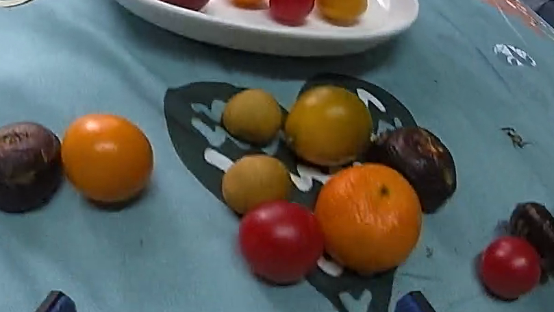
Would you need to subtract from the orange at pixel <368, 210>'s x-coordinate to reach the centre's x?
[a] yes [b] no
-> a
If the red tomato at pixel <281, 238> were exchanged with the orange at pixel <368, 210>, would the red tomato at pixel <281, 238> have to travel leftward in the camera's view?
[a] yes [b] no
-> b
